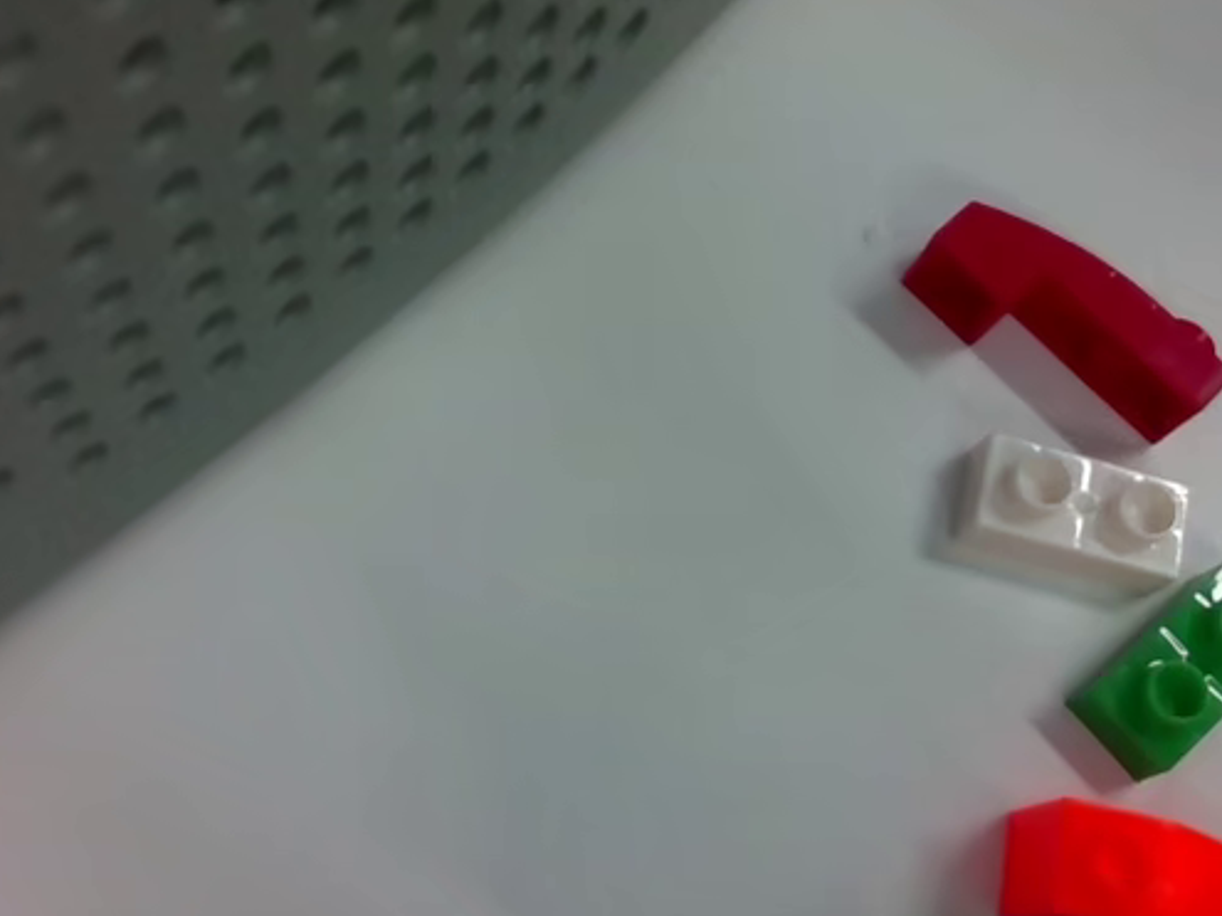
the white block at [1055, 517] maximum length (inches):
1.3
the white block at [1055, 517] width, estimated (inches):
0.7
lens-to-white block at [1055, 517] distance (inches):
8.8
